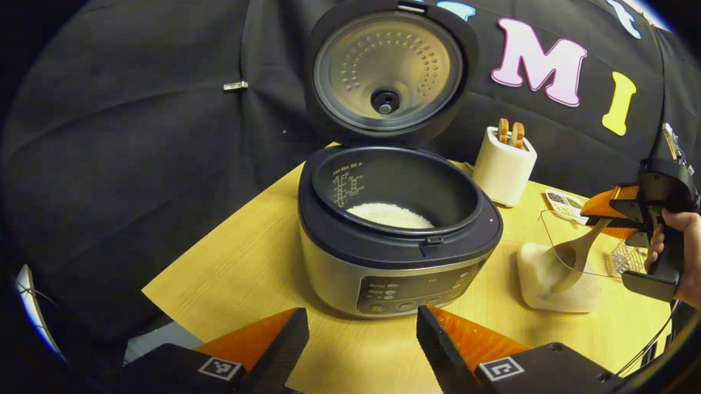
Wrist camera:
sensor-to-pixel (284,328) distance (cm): 11.1
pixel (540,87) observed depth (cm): 55.0
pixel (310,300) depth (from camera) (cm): 30.1
